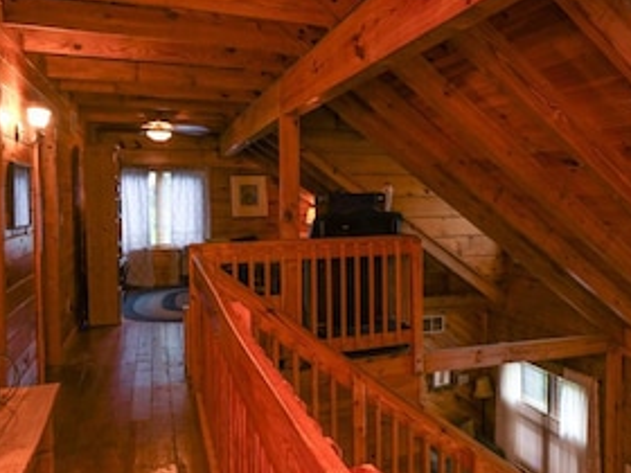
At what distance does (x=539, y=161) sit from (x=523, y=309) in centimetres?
395

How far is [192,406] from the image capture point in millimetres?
4299

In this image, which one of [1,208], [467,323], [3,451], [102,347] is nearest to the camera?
[3,451]

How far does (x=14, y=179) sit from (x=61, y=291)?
7.33 feet

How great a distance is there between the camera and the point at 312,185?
906 cm

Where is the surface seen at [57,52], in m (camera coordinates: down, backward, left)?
(-1.24, -4.36, 1.65)

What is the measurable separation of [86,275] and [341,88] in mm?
4914

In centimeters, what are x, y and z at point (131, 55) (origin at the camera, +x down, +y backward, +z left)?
(-128, -445, 122)

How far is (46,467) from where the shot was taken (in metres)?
3.33

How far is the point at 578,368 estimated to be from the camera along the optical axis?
6.14m

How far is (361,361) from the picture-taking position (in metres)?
5.02

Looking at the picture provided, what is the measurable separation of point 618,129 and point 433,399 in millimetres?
6849

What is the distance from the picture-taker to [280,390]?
4.60ft

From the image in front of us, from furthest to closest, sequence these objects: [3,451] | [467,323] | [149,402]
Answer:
[467,323] → [149,402] → [3,451]

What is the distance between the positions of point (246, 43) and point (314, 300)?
1973 mm

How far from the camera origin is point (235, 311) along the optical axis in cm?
235

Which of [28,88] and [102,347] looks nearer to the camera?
[28,88]

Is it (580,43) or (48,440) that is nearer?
(580,43)

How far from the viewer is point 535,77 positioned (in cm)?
268

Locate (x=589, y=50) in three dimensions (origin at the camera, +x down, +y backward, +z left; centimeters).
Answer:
(-80, -232, -118)

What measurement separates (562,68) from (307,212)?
708cm

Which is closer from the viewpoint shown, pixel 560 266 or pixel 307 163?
pixel 560 266

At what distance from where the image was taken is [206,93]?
5994 millimetres
